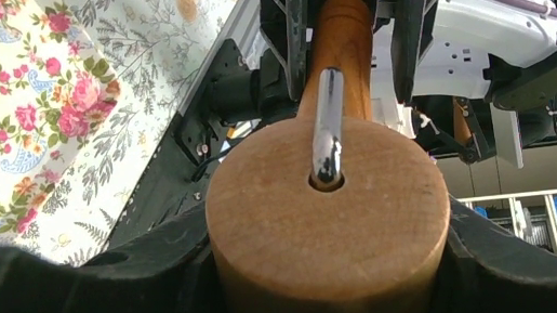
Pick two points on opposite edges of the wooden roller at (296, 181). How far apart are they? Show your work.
True size ~ 3.9 cm
Endpoints: (211, 181), (442, 181)
Size in pixels = 442 - 211 = 231 px
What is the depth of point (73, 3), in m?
0.408
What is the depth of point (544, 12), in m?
0.441
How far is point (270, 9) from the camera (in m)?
0.237
